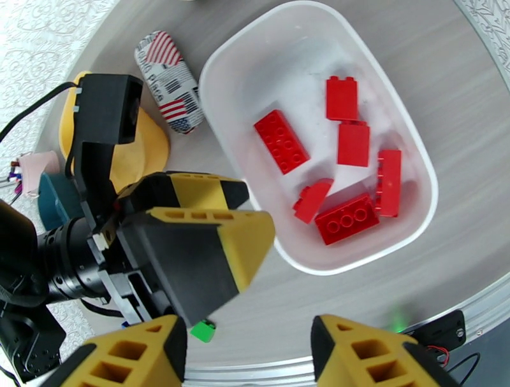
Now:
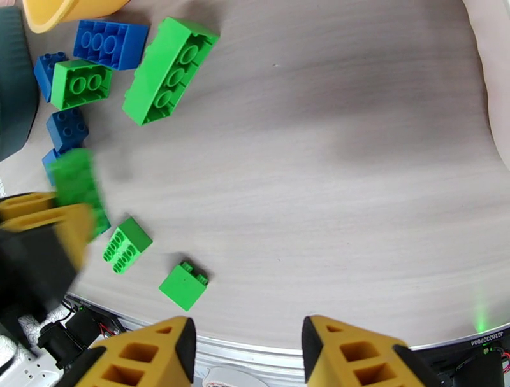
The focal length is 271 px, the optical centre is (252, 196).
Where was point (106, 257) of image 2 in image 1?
hidden
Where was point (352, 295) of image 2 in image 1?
[279, 320]
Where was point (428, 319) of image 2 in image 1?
hidden
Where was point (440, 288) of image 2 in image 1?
[324, 310]
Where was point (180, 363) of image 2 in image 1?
on the gripper
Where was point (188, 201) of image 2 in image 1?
hidden
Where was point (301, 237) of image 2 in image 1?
[244, 296]
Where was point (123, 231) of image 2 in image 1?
hidden
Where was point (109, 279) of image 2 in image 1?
hidden
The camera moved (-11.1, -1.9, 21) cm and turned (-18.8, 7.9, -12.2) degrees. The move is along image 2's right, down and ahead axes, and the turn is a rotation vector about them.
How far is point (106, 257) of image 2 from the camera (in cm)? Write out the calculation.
Match in image 1: hidden, so can't triangulate
Estimated depth ≈ 23.4 cm
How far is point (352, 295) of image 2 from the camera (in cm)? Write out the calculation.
Match in image 1: (279, 320)
Lens distortion: too large to triangulate
Estimated depth ≈ 17.5 cm
